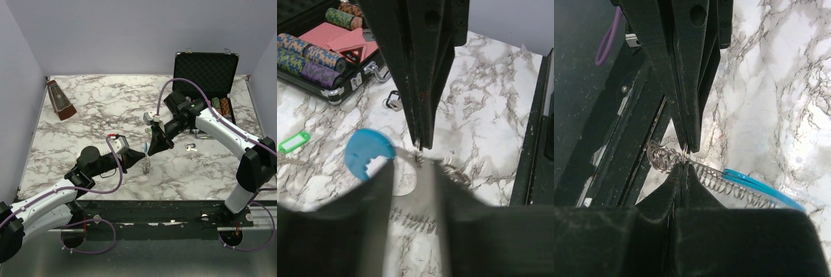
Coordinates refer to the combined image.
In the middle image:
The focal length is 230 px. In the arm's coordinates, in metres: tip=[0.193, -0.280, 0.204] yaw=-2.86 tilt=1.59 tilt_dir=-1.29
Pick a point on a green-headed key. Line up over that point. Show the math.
Green-headed key: at (293, 141)
Spot straight below the gripper: (402, 249)
Error right in the picture ≈ -0.178 m
Error up in the picture ≈ 0.149 m
Picture right, in the arm's axes = (cos(yaw), sin(yaw)) = (cos(-2.86), sin(-2.86)) = (-0.961, -0.278)
Picture up, in the arm's axes = (-sin(yaw), cos(yaw)) = (0.278, -0.961)
Move = error right × picture right + error up × picture up = -0.178 × (-0.961, -0.278) + 0.149 × (0.278, -0.961) = (0.212, -0.094) m
Target = tip + move = (0.193, -0.280) + (0.212, -0.094) = (0.405, -0.374) m
Length of the move = √(0.212² + (-0.094)²) = 0.232 m
Lined up before moving (within 0.02 m)? 0.232 ≥ 0.02, so no
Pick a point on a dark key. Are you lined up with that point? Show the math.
Dark key: at (391, 100)
Spot straight below the gripper: (402, 249)
Error right in the picture ≈ -0.035 m
Error up in the picture ≈ 0.258 m
Picture right, in the arm's axes = (cos(yaw), sin(yaw)) = (cos(-2.86), sin(-2.86)) = (-0.961, -0.278)
Picture up, in the arm's axes = (-sin(yaw), cos(yaw)) = (0.278, -0.961)
Move = error right × picture right + error up × picture up = -0.035 × (-0.961, -0.278) + 0.258 × (0.278, -0.961) = (0.105, -0.238) m
Target = tip + move = (0.193, -0.280) + (0.105, -0.238) = (0.298, -0.518) m
Length of the move = √(0.105² + (-0.238)²) = 0.260 m
Lined up (within 0.02 m)? 0.260 ≥ 0.02, so no
